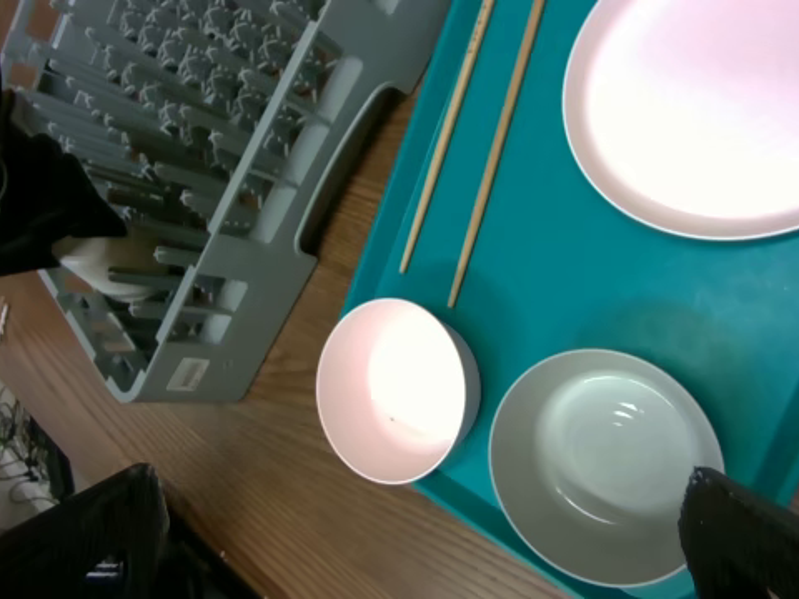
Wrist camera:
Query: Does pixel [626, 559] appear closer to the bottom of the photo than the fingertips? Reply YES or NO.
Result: YES.
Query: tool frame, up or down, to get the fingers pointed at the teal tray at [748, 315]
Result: Move down.
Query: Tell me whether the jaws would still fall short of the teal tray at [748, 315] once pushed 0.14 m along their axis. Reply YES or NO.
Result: YES.
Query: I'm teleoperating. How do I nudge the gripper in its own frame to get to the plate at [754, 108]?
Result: Go 0.185 m right, 0.043 m up and 0.244 m forward.
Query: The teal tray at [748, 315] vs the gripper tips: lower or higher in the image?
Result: The teal tray at [748, 315] is higher in the image.
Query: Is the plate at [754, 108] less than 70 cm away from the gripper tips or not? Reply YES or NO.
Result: YES.
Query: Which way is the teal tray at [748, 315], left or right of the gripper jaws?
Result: Confirmed: right.
